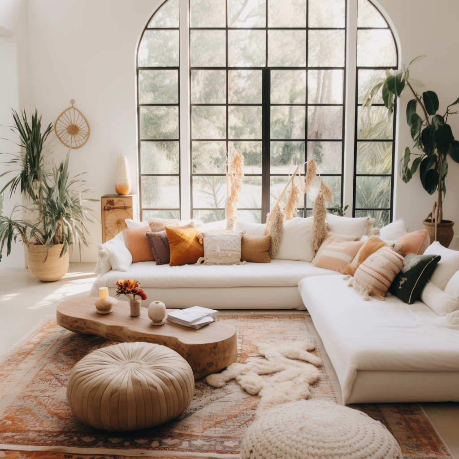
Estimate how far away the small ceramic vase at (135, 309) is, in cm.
307.6
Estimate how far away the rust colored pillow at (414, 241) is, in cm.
344.1
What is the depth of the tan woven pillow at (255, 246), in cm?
436.7
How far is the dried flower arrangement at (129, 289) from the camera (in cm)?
299.0
